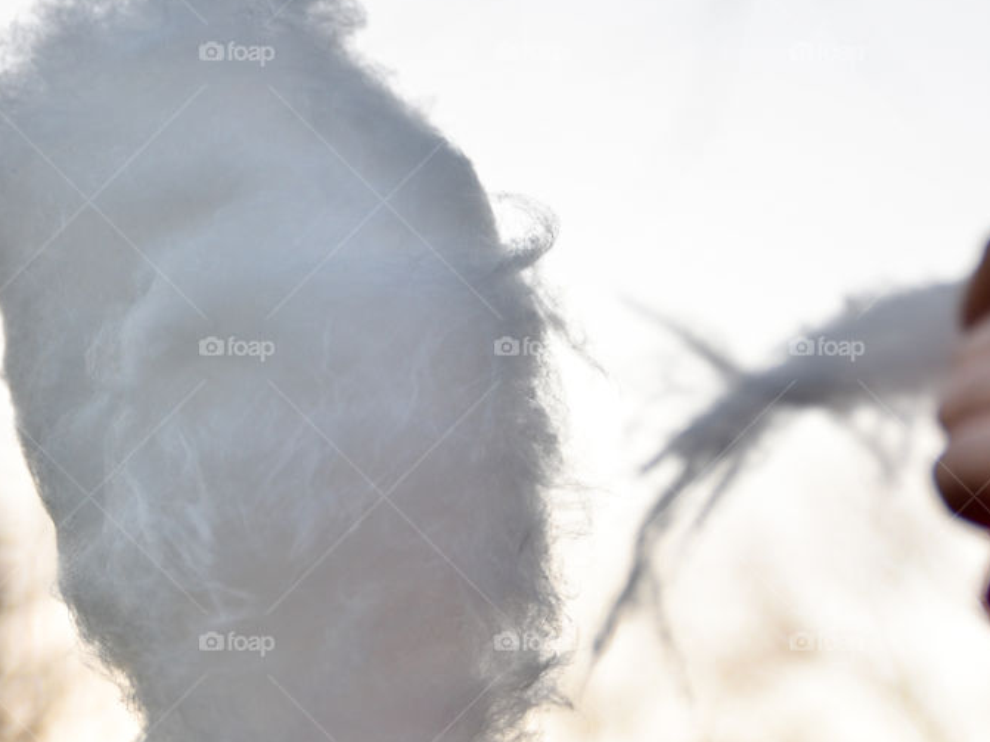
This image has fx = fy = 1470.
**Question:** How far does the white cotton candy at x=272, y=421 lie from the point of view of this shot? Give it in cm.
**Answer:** 45.1

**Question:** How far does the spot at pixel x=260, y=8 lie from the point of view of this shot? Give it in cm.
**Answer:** 47.3

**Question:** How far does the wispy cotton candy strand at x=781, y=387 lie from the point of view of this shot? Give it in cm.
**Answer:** 41.9

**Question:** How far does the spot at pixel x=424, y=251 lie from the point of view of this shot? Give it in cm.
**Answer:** 46.0

